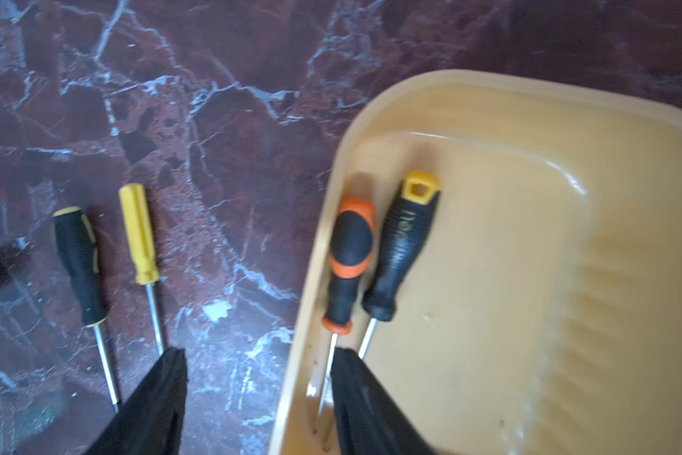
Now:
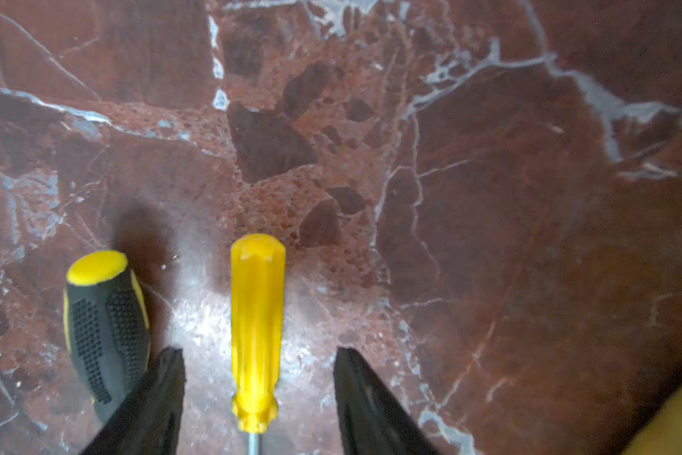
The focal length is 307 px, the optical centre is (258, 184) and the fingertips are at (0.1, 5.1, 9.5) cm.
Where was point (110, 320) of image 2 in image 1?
[71, 230]
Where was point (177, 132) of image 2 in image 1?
[99, 149]
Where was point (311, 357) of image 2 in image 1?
[175, 247]
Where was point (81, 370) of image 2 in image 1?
[61, 258]
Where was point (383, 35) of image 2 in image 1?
[171, 90]
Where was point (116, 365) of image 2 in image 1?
[76, 253]
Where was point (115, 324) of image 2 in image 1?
[74, 233]
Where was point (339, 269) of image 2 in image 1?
[177, 196]
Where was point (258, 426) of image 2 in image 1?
[146, 278]
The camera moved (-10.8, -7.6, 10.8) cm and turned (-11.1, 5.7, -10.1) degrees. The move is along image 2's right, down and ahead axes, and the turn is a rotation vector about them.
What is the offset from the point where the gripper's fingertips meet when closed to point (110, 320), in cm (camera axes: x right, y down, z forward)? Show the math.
Match in image 1: (71, 230)
Lens distortion: small
With the camera's turn undone = (71, 230) rotated by (11.1, -5.7, 10.1) degrees = (26, 133)
Parallax in y = 133 - 320 = -187 px
Pixels from centre = 133 - 184 = -51 px
Depth = (focal length · move down - pixels from centre · move ahead) / parallax = (307 · (-7.6) - (-51) · 10.8) / (-187) = (-2333.2 - (-550.8)) / (-187) = -1782.4 / (-187) = 9.5 cm
Right of the camera ≈ -4.6 cm
Down from the camera ≈ 4.0 cm
Offset = (right, down, depth) - fingertips = (-4.6, 4.0, 9.5) - (0.1, 5.1, 9.5) = (-4.7, -1.1, 0.0) cm
Is that point where the fingertips would close? maybe
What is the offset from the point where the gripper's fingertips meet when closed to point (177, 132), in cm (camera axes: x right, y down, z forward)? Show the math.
Match in image 1: (99, 149)
Lens distortion: small
With the camera's turn undone = (99, 149) rotated by (11.1, -5.7, 10.1) degrees = (63, 49)
Parallax in x = 63 - 177 = -114 px
Pixels from centre = 63 - 258 = -195 px
Depth = (focal length · move right - pixels from centre · move ahead) / parallax = (307 · (-10.8) - (-195) · 10.8) / (-114) = (-3315.6 - (-2106)) / (-114) = -1209.6 / (-114) = 10.6 cm
Right of the camera = (x - centre x) · depth / focal length = (177 - 258) · 10.6 / 307 = -2.8 cm
Down from the camera = (y - centre y) · depth / focal length = (132 - 184) · 10.6 / 307 = -1.8 cm
Offset = (right, down, depth) - fingertips = (-2.8, -1.8, 10.6) - (0.1, 5.1, 9.5) = (-2.9, -6.9, 1.1) cm
Is that point where the fingertips would close? no
